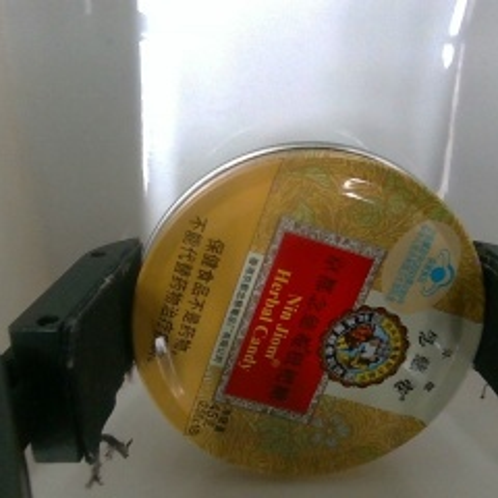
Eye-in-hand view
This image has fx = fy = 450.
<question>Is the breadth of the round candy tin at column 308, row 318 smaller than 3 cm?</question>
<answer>No.</answer>
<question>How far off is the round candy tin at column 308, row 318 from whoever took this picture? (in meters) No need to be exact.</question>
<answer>The round candy tin at column 308, row 318 is at a depth of 0.09 m.</answer>
